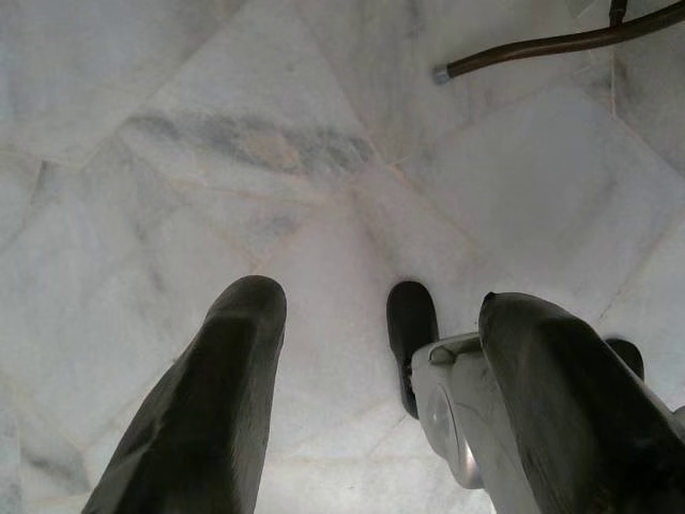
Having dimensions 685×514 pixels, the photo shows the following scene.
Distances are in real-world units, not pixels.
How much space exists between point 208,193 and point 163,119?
5.60 inches

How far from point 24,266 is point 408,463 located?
67.4cm

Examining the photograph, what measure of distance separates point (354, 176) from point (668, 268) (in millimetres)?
489

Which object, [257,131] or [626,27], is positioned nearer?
[626,27]

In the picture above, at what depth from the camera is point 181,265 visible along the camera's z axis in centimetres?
67.3

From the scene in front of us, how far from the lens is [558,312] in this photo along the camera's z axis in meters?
0.080

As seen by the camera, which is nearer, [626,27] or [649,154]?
[626,27]

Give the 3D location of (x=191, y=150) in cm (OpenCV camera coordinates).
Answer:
(-24.4, -16.6, 68.3)

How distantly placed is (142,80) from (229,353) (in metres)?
0.761

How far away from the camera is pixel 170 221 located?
0.678 m

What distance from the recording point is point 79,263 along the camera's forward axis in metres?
0.684

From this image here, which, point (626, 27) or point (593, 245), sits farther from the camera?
point (593, 245)

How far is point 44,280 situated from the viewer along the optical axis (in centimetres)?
68.6

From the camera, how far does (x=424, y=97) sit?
66.9cm

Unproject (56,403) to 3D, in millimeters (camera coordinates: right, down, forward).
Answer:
(-453, 230, 674)

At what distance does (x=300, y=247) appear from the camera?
2.179ft

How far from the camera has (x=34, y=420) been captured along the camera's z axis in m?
0.674

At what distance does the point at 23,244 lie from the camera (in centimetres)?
69.1

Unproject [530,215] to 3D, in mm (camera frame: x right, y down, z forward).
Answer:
(277, -61, 654)

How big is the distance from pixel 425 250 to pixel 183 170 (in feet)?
1.299

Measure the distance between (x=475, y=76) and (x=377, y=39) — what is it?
0.538ft
